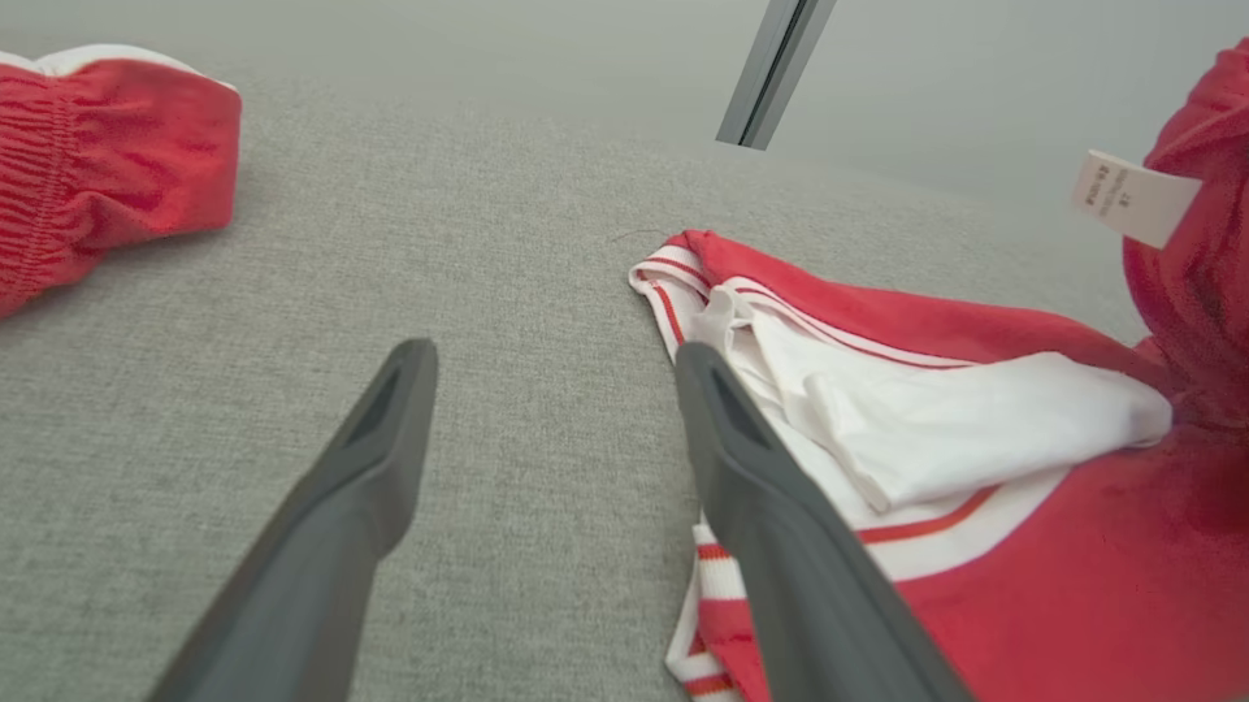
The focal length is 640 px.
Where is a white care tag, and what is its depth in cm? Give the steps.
Position in the image: (1135, 199)
Edges: (1122, 235), (1143, 167)
Span in pixels = sqrt((1143 - 1122)^2 + (235 - 167)^2) = 71 px
Physical span ≈ 2.3 cm
Depth = focal length * physical span / span in pixels = 640 * 2.3 / 71 = 20.7 cm
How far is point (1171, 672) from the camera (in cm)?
17.2
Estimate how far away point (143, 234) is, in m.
0.193
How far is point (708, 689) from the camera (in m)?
0.142
